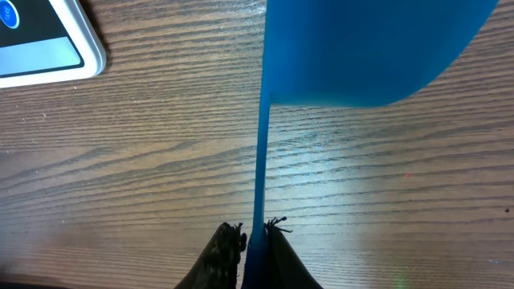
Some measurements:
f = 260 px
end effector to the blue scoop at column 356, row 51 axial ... 6.0 centimeters
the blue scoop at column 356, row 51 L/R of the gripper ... right
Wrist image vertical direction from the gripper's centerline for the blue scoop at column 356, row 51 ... up
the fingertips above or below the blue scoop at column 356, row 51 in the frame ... below
